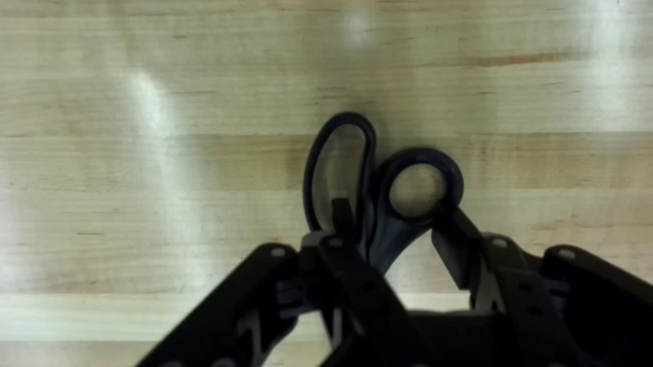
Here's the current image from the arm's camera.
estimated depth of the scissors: 178 mm
